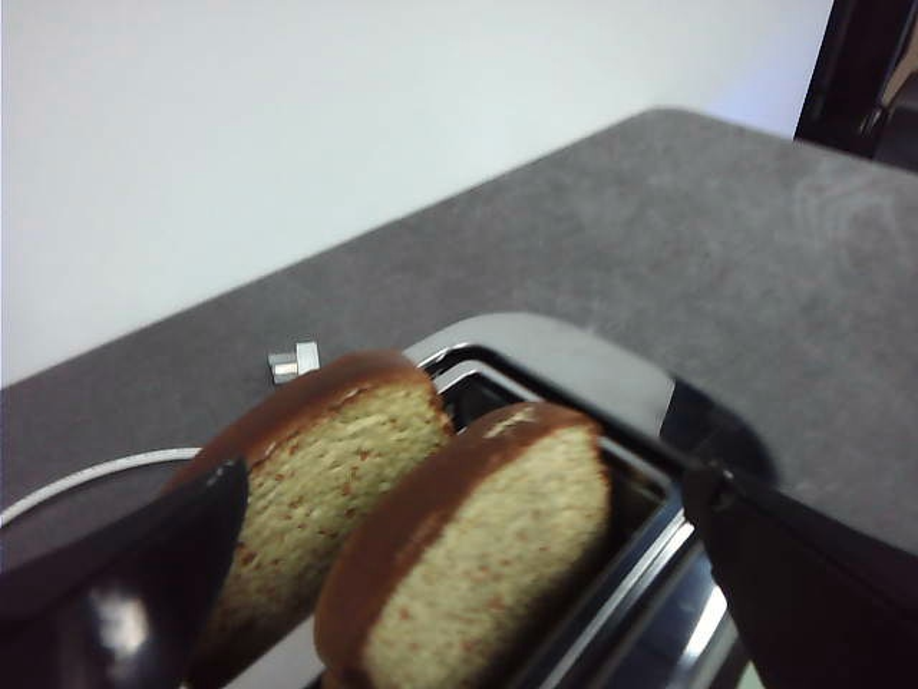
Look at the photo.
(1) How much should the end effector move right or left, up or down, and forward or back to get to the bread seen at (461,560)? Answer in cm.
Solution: left by 0.2 cm, down by 3.8 cm, forward by 2.2 cm
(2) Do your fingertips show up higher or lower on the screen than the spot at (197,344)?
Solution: lower
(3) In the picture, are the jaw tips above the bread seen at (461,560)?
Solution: yes
